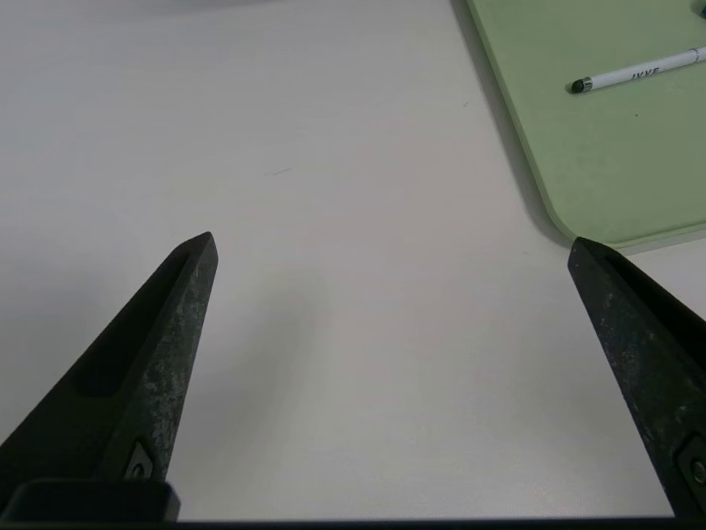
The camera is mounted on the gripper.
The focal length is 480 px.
> Find the distance between the spot at (x=77, y=452) and the camera. I need it in metres. Leave out the unit.
0.063
> Find the distance between the spot at (x=98, y=375) and the camera. I need it in metres. Leave out the unit.
0.076
> Find the distance between the spot at (x=382, y=475) and the camera. I need it in metres. Leave out the unit.
0.236
> Find the distance between the spot at (x=43, y=461) and the camera. I need it in metres. Leave out the unit.
0.062
